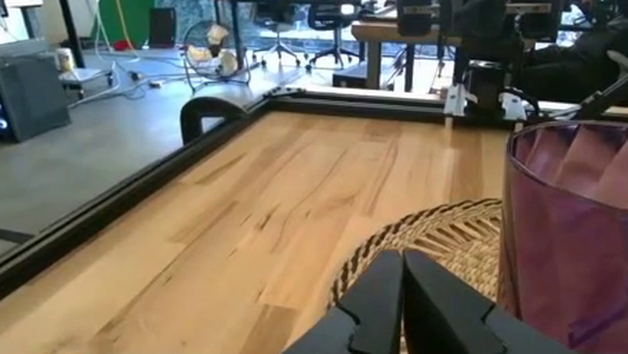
how far away is point [94, 51] from the camera in this shot approximately 17.5 feet
Work out how far point [31, 39] is from the camera's viewpoint. approximately 12.6 feet
Now find how far point [32, 230] is from point [465, 256]. approximately 8.1 feet
Taking depth into account, what's the distance between point [10, 187] and point [31, 39]? approximately 5.4 feet
Report the point-to-point distance between point [371, 62] and point [94, 51]. approximately 14.1 feet
